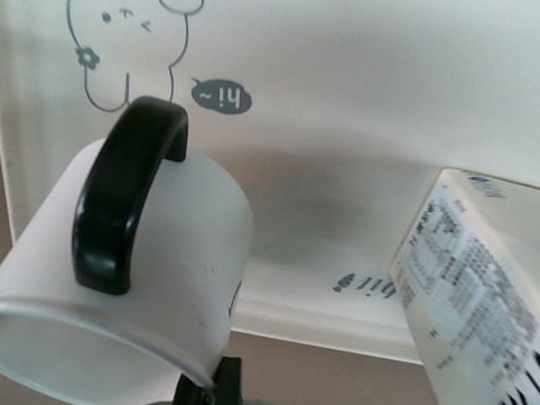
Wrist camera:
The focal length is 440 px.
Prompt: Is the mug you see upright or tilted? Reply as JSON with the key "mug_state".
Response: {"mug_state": "tilted"}

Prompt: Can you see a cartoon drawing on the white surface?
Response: Yes, near the top left.

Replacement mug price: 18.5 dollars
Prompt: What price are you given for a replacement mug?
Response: 18.5 dollars

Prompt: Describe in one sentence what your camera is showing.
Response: A white mug with a black handle is tilted over a white tray printed with a cartoon animal, with a pale carton covered in printed text at the right.

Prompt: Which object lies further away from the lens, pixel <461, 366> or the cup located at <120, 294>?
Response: pixel <461, 366>

